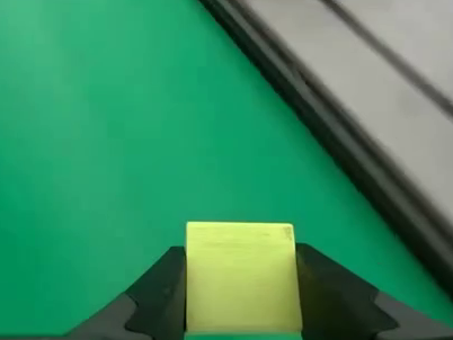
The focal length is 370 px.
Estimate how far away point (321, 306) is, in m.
0.078
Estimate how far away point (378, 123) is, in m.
1.317
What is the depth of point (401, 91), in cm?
139.5
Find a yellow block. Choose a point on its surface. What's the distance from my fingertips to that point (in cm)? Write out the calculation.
Where the fingertips would meet: pixel (234, 260), depth ~ 10.9 cm
Yellow block: pixel (243, 298), depth ~ 9.9 cm
Ahead = object depth - fingertip depth = 9.9 - 10.9 = -1.0 cm
Right of the fingertips ~ 0.2 cm
Down from the fingertips ~ 0.9 cm
Straight-line distance = sqrt(ahead**2 + right**2 + down**2) = sqrt((-1.0)**2 + 0.2**2 + 0.9**2) = 1.4 cm
